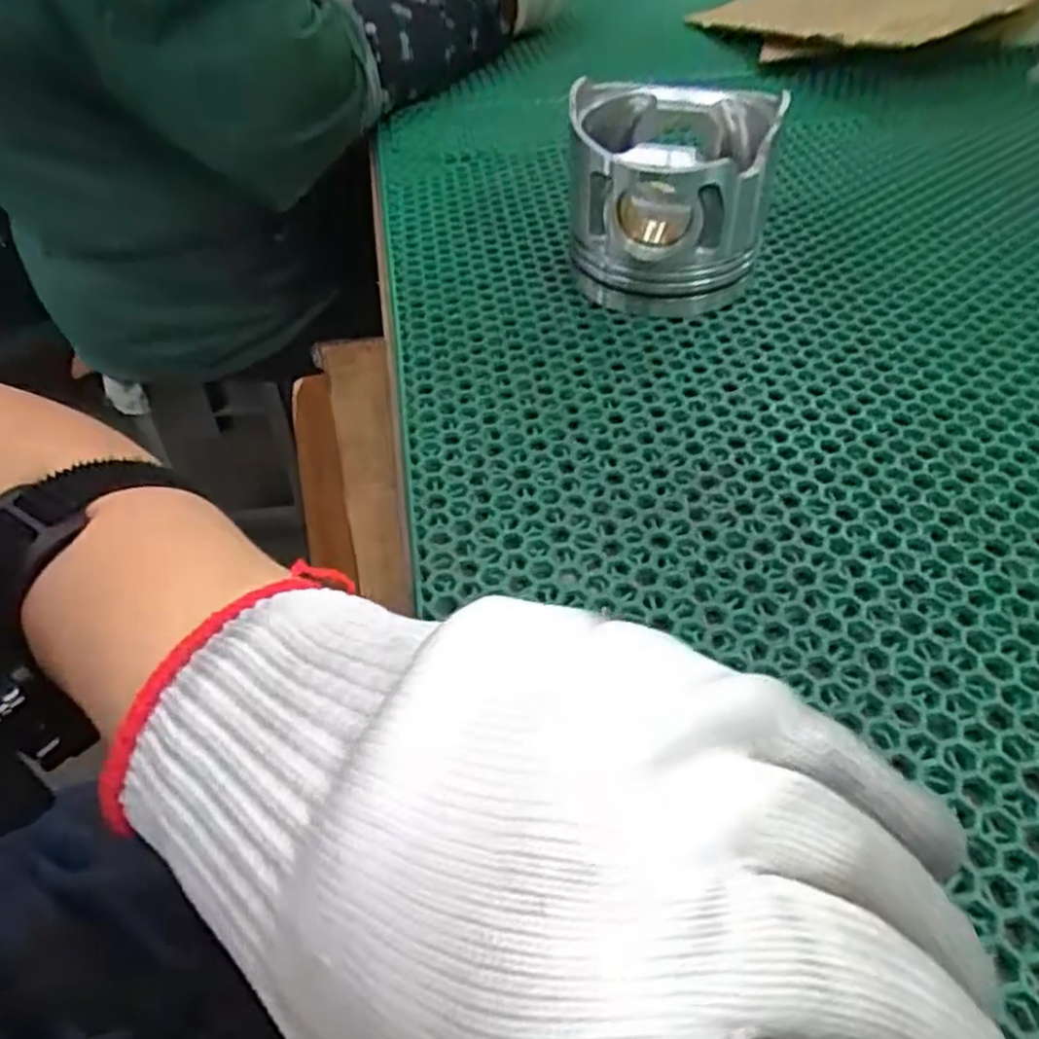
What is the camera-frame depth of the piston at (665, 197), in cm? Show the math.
Edges: (679, 86), (679, 317)
Real size parallel to the image plane ≈ 13.4 cm
Apparent size = 317 - 86 = 231 px
Focal length ≈ 770 px
Depth = focal length × real size / apparent size = 770 × 13.4 / 231 = 44.7 cm
